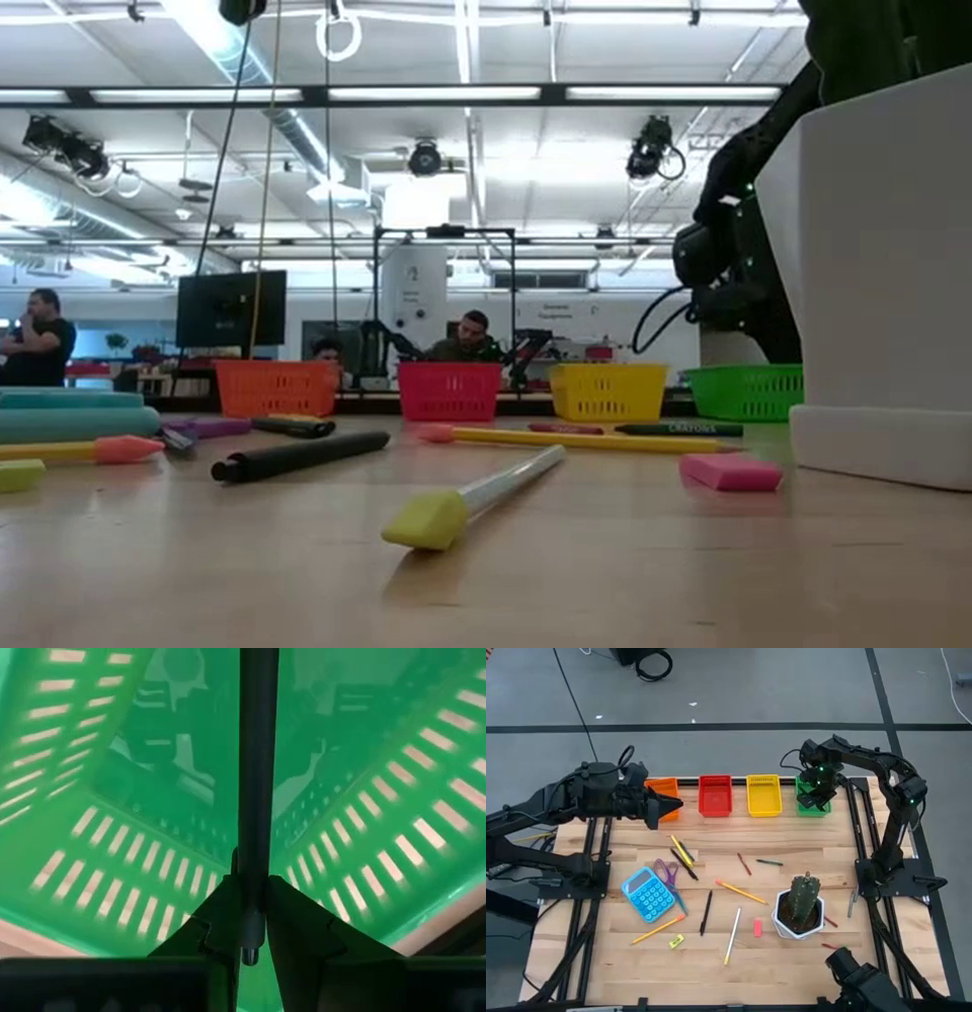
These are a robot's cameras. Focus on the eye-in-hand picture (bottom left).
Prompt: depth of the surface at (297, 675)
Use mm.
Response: 110 millimeters.

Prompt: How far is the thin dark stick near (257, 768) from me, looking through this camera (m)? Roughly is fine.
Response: 0.09 meters.

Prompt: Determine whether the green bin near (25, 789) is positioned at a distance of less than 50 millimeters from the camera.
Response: No.

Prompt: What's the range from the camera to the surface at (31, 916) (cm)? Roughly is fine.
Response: 9 centimeters.

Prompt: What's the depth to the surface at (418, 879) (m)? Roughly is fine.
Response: 0.09 meters.

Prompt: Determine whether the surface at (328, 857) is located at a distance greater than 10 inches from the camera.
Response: No.

